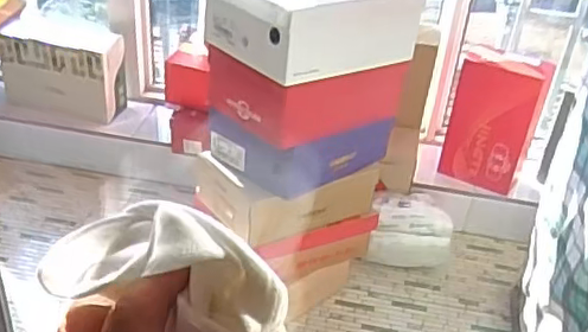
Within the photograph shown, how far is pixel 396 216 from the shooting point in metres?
1.66

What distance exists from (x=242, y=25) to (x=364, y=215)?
0.49 meters

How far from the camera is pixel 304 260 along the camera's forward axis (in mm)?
1425

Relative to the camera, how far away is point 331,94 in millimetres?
1224

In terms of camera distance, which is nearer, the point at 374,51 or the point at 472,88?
the point at 374,51

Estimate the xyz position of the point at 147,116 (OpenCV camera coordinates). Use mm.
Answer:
(-451, -148, 2090)

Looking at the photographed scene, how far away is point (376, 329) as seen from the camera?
1.50m

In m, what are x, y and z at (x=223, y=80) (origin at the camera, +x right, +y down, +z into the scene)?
(-0.135, -0.159, 1.301)

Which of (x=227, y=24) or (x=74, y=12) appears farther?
(x=74, y=12)

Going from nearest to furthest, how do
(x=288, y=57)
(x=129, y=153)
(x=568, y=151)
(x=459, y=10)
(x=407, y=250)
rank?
1. (x=288, y=57)
2. (x=568, y=151)
3. (x=407, y=250)
4. (x=459, y=10)
5. (x=129, y=153)

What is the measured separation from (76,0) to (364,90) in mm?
1251

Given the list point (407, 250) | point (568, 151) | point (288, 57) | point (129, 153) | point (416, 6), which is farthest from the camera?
point (129, 153)

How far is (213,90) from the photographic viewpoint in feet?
4.40

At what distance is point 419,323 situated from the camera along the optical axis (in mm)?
1527

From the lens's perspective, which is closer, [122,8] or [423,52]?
[423,52]

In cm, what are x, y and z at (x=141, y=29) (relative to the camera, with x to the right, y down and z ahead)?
(-45.3, -40.0, 204.5)

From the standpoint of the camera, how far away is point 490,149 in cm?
180.7

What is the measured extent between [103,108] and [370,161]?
2.909 feet

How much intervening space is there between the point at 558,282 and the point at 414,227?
0.47 metres

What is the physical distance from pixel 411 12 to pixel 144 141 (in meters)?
1.10

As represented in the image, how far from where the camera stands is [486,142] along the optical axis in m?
1.81

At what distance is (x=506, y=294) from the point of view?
1666mm

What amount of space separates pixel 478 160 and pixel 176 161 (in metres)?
0.88
